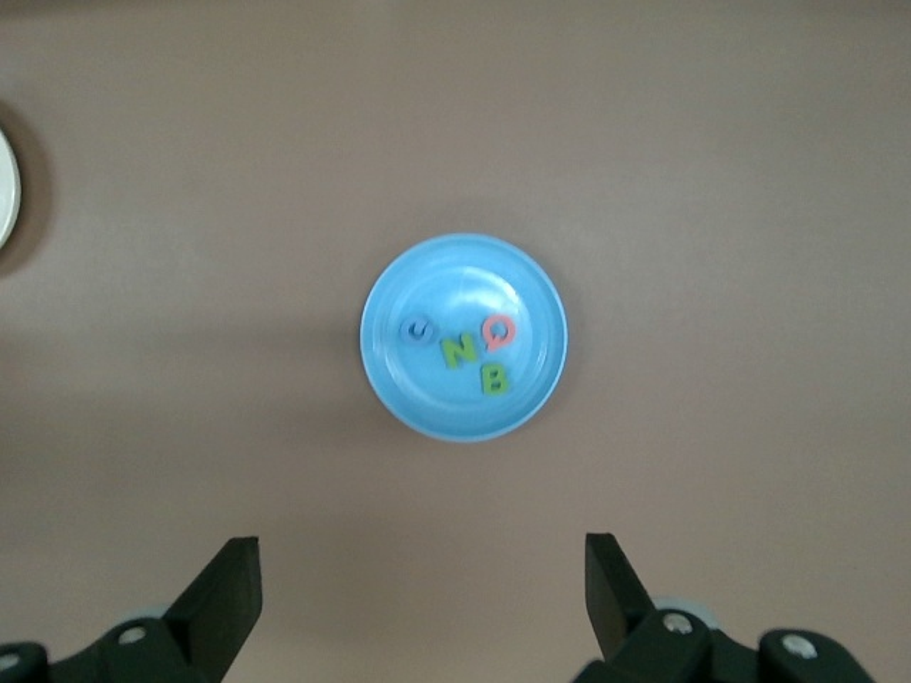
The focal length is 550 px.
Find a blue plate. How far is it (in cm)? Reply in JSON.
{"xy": [463, 323], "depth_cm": 54.3}
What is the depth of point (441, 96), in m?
0.53
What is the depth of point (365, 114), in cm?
53.5
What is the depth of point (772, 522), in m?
0.54
